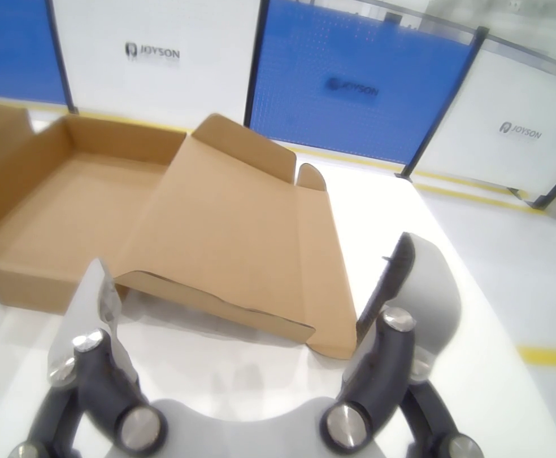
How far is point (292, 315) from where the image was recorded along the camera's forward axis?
0.971 feet

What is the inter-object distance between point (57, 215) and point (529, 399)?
0.629 m

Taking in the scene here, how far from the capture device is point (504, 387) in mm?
304

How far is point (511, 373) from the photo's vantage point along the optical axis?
32.0 cm

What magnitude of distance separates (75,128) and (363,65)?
7.050ft

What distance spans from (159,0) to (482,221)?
2962 mm

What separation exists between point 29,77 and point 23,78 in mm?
55

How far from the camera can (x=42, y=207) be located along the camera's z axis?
34.7cm

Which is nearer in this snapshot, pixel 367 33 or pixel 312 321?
pixel 312 321

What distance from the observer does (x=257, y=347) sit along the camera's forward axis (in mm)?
273

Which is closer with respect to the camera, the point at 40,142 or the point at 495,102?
the point at 40,142

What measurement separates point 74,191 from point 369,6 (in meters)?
2.257

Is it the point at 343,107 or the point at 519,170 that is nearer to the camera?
the point at 343,107

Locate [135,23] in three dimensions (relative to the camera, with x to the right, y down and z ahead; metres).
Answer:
(-1.001, -1.458, 1.852)

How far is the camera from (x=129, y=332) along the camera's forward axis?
252mm

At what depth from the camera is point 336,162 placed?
2.558m

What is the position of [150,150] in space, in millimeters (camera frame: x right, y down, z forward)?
(-228, -138, 470)

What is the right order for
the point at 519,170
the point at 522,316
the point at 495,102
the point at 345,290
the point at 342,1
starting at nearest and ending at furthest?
the point at 345,290 → the point at 522,316 → the point at 342,1 → the point at 495,102 → the point at 519,170

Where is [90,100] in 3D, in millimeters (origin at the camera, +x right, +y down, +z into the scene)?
(-1596, -1096, 2183)

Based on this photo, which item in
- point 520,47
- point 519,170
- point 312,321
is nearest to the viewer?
point 312,321

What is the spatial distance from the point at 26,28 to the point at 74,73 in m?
0.421

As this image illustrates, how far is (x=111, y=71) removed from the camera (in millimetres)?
2044

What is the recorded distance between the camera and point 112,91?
2141 millimetres
